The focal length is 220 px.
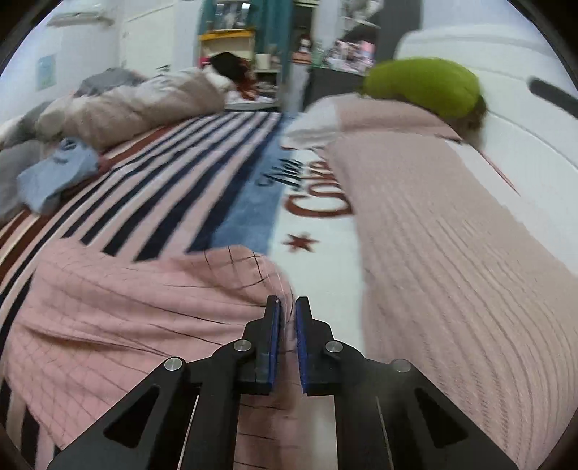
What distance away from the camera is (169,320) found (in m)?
0.117

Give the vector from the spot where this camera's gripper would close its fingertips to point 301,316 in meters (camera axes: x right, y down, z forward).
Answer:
(0.008, -0.003, -0.028)

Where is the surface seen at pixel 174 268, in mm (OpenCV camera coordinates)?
(-80, 16, 151)

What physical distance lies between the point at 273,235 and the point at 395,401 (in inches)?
9.23

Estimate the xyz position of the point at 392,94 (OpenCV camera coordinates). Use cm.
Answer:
(29.9, -41.6, 45.2)

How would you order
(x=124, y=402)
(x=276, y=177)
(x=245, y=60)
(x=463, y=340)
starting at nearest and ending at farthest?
(x=124, y=402) → (x=463, y=340) → (x=276, y=177) → (x=245, y=60)

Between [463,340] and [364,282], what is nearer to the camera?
[463,340]

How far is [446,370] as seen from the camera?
9.3 cm

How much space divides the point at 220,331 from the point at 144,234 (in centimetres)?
21.8

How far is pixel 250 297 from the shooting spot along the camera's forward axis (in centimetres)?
13.1

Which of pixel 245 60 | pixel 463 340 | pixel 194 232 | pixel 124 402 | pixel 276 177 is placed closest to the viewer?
pixel 124 402

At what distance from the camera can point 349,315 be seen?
0.624ft

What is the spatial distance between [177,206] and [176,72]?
834 mm

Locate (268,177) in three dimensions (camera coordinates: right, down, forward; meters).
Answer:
(-0.027, -0.124, 0.393)

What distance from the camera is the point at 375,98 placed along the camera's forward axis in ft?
1.717

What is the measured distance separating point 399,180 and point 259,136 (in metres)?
0.472

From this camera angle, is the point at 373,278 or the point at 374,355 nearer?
the point at 374,355

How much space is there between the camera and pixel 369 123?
443 millimetres

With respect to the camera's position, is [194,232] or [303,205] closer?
[194,232]

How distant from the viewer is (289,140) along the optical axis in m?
0.525

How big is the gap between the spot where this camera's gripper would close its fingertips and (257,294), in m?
0.018

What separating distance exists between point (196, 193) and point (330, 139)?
0.335 metres

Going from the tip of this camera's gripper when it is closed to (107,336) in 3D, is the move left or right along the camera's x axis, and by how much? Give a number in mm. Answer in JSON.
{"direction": "left", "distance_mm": 118}

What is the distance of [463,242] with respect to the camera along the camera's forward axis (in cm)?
16.7

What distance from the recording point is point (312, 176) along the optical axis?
0.403m

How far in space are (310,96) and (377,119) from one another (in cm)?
78.7

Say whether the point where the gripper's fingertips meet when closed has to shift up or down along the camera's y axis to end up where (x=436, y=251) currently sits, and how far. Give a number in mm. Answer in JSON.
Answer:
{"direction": "up", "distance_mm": 32}
